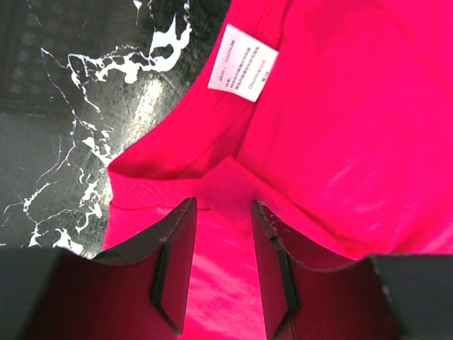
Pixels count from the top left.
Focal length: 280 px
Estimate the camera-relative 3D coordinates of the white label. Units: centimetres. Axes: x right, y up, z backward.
(0.8, 5.4, -13.4)

